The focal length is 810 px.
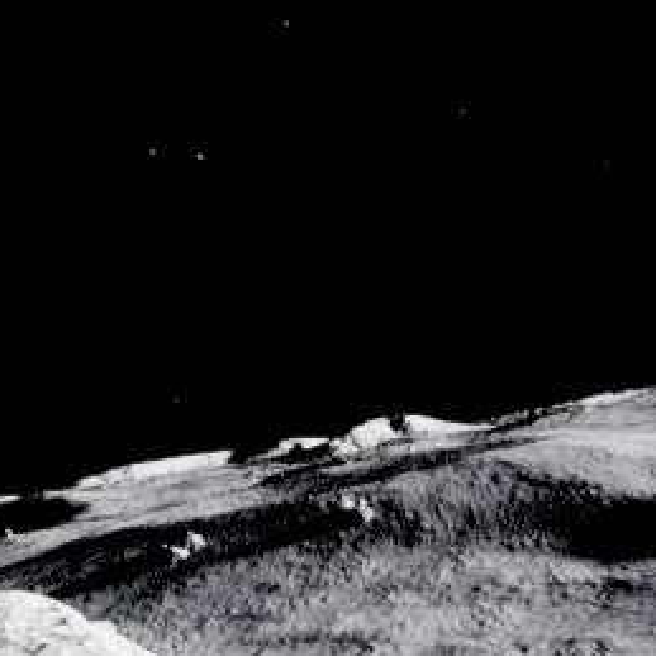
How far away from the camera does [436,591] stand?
76.8 m

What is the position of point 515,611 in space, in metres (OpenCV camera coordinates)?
(15.92, 23.80, 64.72)

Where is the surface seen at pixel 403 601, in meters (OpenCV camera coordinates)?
(7.79, 26.09, 75.42)

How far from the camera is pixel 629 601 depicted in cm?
5951

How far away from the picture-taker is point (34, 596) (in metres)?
39.8

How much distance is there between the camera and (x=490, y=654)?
54272mm

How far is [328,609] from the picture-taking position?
257ft

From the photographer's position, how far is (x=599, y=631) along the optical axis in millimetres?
53305

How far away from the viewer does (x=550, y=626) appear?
58026 mm

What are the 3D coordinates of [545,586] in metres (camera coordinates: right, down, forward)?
(20.44, 24.11, 71.44)

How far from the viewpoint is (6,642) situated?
3453cm

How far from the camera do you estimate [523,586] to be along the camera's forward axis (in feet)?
239
